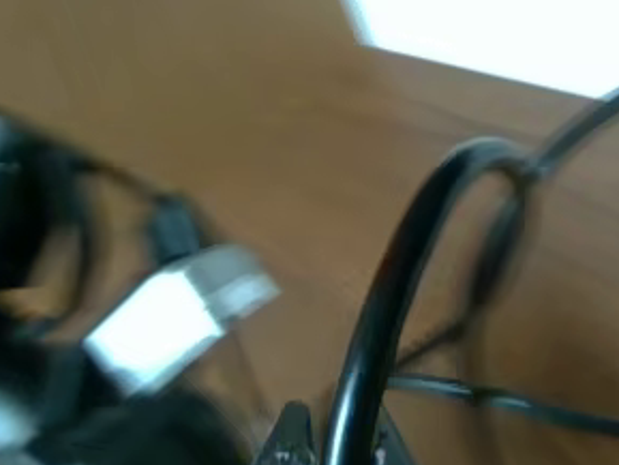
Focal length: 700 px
d(pixel (476, 219), pixel (307, 326)) (centimeters): 19.6
closer one (pixel (76, 438), pixel (307, 326)): pixel (76, 438)
pixel (187, 399) / pixel (480, 13) distance (centimeters): 67.1
pixel (76, 438)–pixel (292, 3) distance (centimeters): 79.9
